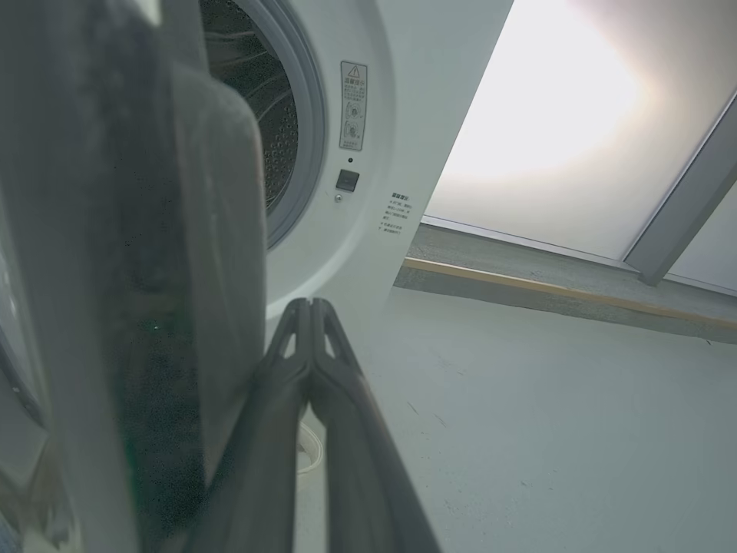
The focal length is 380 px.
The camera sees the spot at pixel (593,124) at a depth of 1.51 meters.
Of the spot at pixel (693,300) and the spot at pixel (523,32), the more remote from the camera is the spot at pixel (693,300).
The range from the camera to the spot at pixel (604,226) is 1.77 meters.
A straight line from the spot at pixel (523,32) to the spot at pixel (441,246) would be 0.75 meters long.
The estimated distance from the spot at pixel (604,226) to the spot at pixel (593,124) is 0.47 meters.
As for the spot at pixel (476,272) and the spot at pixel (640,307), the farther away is the spot at pixel (640,307).
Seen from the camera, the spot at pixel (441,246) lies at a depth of 1.44 meters.
